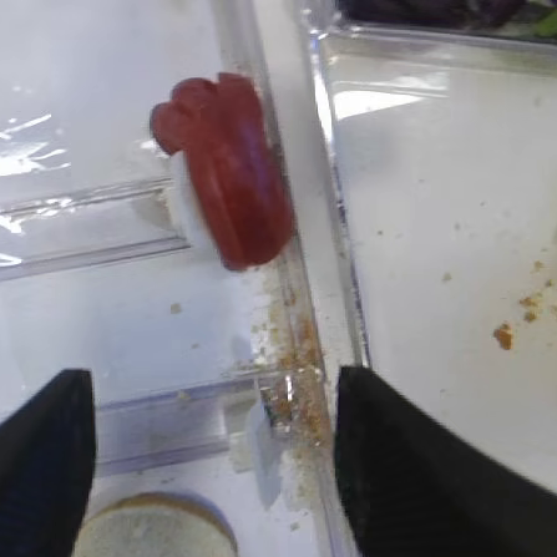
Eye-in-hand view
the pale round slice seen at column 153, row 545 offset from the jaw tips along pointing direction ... 11.7 centimetres
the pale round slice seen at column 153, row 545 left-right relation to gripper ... Left
